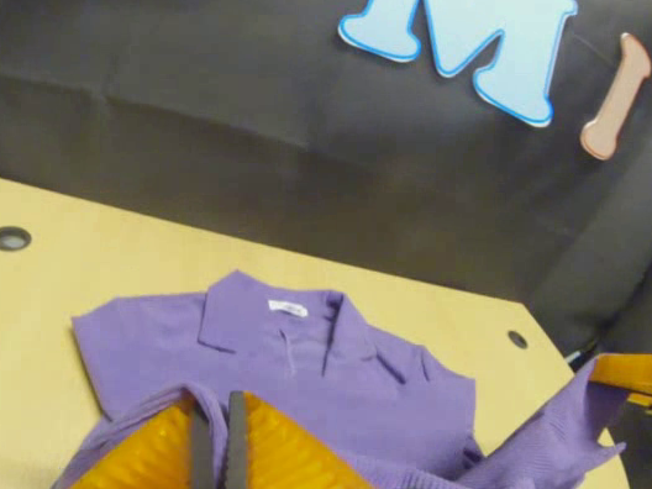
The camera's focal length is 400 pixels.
Operator: Please compute the straight-line distance between point (304, 98) and the shirt at (293, 358). Report lengths in m.
Robot: 0.422 metres
Operator: Please compute the straight-line distance between point (393, 326) and point (133, 66). Report lengths in m.
Robot: 0.612 metres
Operator: Please compute the straight-line distance between point (331, 21) and point (492, 416). Report lengths in m.
Robot: 0.695 metres
Operator: Please compute the straight-line distance between point (229, 104) and point (324, 476). Report lengths in m.
Robot: 0.577 metres
Operator: which one is more distant point (229, 104) or the shirt at (293, 358)
Robot: point (229, 104)
